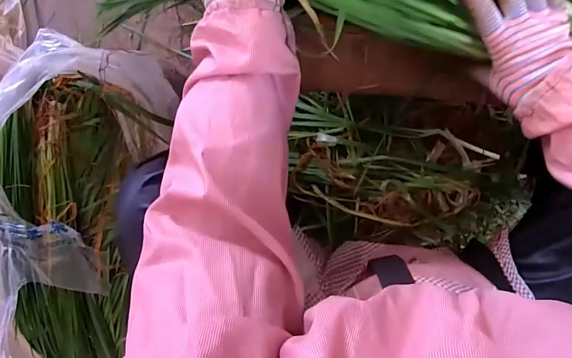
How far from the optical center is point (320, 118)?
1.949 ft

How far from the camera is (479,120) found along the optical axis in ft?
1.65

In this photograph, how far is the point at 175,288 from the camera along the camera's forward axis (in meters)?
0.25

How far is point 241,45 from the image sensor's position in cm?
30.6

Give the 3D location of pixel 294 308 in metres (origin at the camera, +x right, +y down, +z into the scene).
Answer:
(0.003, 0.100, 0.289)

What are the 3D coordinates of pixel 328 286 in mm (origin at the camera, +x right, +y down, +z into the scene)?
(46, 125, 437)

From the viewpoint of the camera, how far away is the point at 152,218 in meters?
0.29

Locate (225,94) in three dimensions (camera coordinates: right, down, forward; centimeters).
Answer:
(-5.0, -6.5, 30.0)

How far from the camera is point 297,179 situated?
61.5 centimetres

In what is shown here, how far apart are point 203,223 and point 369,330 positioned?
0.467 ft

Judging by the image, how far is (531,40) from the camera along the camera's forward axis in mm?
259

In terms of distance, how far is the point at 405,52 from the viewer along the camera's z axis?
0.37 meters

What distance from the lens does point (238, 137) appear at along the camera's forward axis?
28.9cm
